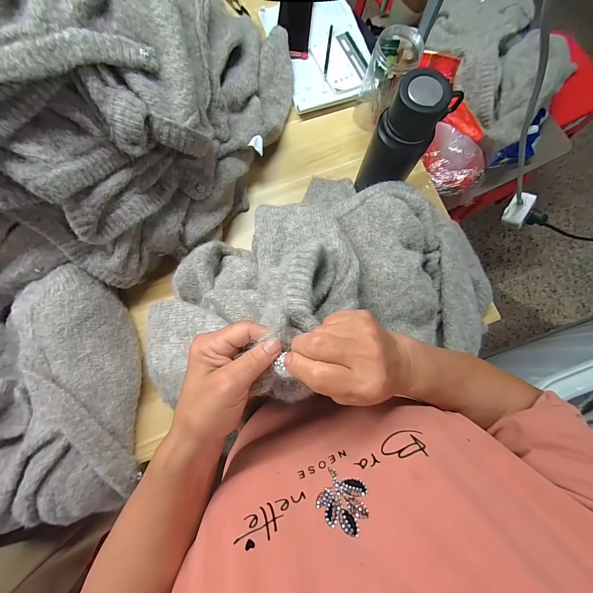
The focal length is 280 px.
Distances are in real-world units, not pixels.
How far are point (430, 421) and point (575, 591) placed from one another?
111mm

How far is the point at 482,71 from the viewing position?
650mm

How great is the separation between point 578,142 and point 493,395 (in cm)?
183.8

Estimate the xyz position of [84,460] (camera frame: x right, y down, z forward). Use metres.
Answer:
(-0.336, 0.260, 0.439)

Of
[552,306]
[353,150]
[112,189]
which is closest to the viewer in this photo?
[112,189]

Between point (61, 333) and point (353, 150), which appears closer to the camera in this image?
point (61, 333)

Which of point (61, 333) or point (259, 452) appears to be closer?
point (259, 452)

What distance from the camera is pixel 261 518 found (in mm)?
202

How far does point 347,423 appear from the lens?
254 millimetres

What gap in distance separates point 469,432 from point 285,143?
0.60 metres

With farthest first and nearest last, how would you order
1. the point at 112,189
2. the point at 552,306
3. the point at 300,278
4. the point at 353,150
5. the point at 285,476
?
the point at 552,306
the point at 353,150
the point at 112,189
the point at 300,278
the point at 285,476

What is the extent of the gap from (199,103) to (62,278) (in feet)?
1.15

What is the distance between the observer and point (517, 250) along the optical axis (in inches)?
50.04

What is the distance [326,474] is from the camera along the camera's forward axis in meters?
0.22

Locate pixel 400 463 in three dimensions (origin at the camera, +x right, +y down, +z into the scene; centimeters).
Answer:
(7.8, 12.5, 20.7)

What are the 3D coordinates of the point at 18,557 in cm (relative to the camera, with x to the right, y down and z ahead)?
(-50.0, 47.0, 50.0)

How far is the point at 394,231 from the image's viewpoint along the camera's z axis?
0.40 metres

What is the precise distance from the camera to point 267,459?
244 mm

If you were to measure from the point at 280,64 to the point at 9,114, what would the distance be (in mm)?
484

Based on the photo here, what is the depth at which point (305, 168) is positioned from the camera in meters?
0.59

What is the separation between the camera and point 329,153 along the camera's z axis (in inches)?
23.43

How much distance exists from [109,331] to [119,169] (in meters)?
0.26

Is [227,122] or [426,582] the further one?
[227,122]
